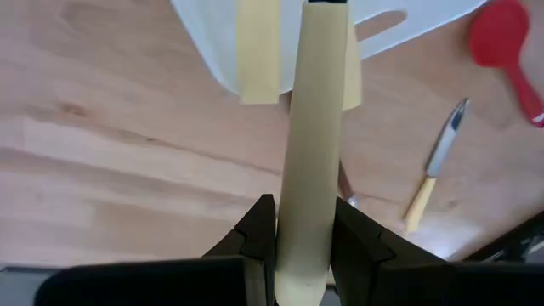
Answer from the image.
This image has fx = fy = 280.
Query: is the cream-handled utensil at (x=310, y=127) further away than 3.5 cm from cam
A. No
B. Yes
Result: B
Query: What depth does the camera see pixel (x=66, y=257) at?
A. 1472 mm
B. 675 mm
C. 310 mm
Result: C
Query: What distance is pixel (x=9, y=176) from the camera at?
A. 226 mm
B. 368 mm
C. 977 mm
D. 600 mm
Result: A
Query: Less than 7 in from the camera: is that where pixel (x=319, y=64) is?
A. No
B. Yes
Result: B
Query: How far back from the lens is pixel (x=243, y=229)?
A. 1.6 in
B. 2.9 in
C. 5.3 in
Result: B
